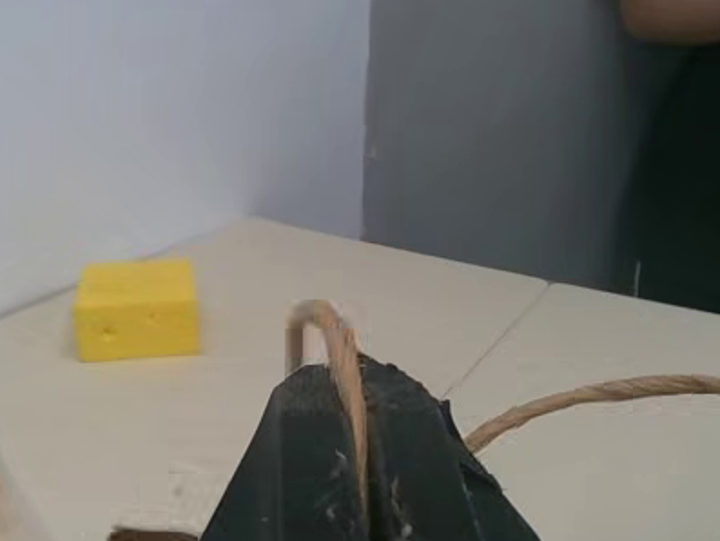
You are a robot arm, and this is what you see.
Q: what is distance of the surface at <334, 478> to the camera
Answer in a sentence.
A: Relative to the camera, the surface at <334, 478> sits at a depth of 66 mm.
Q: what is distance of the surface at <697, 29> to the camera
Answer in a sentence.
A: Relative to the camera, the surface at <697, 29> sits at a depth of 921 mm.
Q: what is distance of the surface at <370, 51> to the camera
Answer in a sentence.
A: Relative to the camera, the surface at <370, 51> sits at a depth of 1119 mm.
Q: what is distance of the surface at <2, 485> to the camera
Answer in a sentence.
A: Relative to the camera, the surface at <2, 485> sits at a depth of 382 mm.
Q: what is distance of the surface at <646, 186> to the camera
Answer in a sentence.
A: Relative to the camera, the surface at <646, 186> sits at a depth of 1007 mm.
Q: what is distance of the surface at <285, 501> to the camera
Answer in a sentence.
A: Relative to the camera, the surface at <285, 501> sits at a depth of 62 mm.
